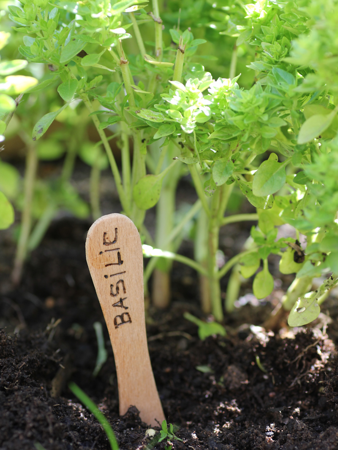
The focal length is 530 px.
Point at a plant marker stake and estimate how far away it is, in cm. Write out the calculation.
Position in the image: (123, 311)
Opposite edges: (107, 215), (147, 422)
Apparent size = √((147 − 107)² + (422 − 215)²) = 211 px
Actual size ≈ 7.4 cm
Depth = focal length × actual size / apparent size = 530 × 7.4 / 211 = 18.6 cm
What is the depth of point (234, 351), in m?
0.22
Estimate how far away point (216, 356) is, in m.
0.22
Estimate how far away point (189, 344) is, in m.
0.23
